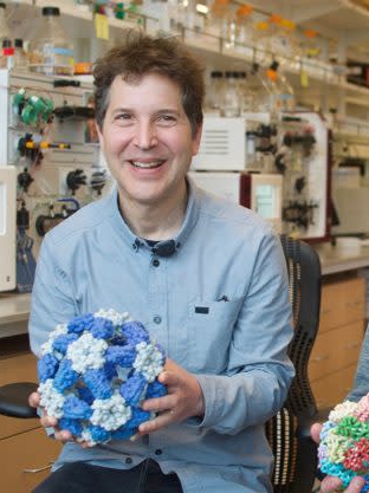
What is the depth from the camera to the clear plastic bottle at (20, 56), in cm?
324.9
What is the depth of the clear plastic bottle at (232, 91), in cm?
473.4
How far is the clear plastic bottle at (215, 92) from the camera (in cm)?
476.6
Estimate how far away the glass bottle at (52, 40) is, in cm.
331.8
